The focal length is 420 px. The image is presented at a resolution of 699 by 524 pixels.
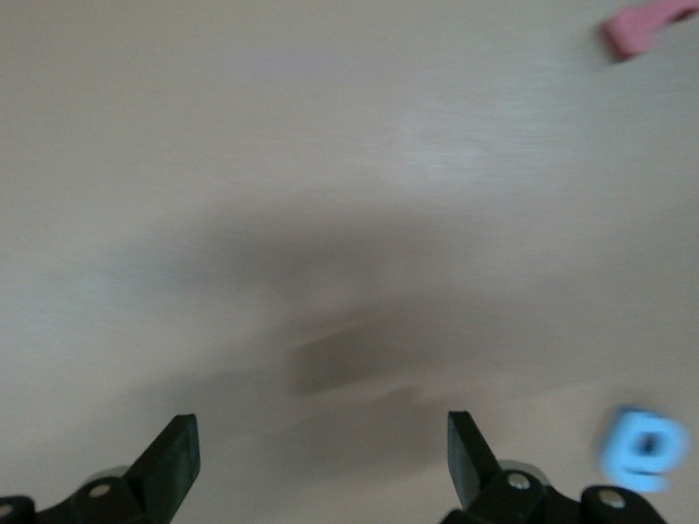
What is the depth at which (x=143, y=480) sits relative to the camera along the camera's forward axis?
0.112m

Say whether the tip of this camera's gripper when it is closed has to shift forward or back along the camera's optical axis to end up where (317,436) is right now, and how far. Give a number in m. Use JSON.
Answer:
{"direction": "forward", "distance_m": 0.022}

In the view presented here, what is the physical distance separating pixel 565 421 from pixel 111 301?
7.94 inches

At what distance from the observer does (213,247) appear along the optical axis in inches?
7.01

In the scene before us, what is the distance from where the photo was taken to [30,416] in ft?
0.644

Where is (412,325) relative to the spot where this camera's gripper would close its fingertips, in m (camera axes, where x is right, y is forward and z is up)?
(0.036, 0.013, 0.034)

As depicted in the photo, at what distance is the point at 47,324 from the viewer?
0.622 ft

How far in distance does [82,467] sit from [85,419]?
2.5 centimetres

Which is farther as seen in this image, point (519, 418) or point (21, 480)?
point (21, 480)

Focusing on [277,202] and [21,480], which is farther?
[21,480]

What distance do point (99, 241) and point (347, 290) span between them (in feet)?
0.360

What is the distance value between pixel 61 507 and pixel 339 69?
16.3 cm

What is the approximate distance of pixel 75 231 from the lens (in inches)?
7.17

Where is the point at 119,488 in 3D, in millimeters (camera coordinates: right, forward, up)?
(-57, 103, -55)

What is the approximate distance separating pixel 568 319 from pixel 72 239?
21.2 cm

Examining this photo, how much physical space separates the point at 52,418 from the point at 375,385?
0.151m

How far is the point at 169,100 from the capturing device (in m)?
0.171

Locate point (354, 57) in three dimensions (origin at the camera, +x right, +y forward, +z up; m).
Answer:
(0.001, 0.164, 0.081)

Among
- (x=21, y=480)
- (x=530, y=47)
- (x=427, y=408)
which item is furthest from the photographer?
(x=21, y=480)

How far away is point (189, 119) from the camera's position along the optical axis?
6.75 inches

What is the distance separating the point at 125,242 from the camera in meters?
0.181

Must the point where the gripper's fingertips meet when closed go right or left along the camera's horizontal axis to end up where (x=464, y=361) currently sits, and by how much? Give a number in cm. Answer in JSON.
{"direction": "right", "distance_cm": 5.8}

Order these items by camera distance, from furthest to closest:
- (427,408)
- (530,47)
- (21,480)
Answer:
(21,480) → (427,408) → (530,47)

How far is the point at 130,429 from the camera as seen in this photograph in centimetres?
19.3

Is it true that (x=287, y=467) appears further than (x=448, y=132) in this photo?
Yes

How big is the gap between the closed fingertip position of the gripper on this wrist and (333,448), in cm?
3.1

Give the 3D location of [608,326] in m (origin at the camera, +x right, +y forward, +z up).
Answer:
(0.104, 0.169, -0.026)
